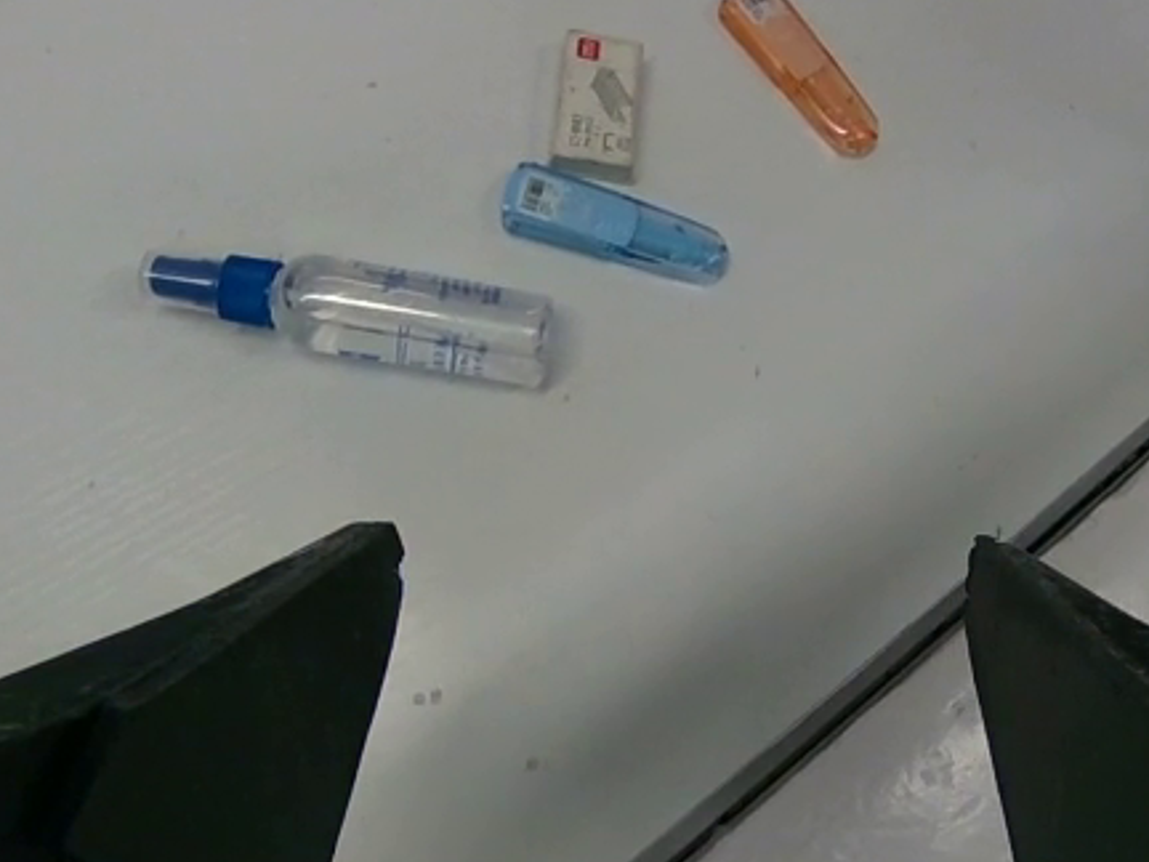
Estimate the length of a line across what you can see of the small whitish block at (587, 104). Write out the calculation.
Real span: about 2.8 cm
Endpoints: (559, 102), (636, 110)
Span in the image = sqrt((636 - 559)^2 + (110 - 102)^2) = 77 px
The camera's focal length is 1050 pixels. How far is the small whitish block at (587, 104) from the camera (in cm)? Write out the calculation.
Depth = focal length * real span / span in the image = 1050 * 2.8 / 77 = 38.2 cm
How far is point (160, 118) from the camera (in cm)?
36.0
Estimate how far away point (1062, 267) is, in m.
0.441
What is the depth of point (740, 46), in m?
0.427
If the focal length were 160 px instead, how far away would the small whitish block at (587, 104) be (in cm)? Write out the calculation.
Depth = focal length * real span / span in the image = 160 * 2.8 / 77 = 5.8 cm
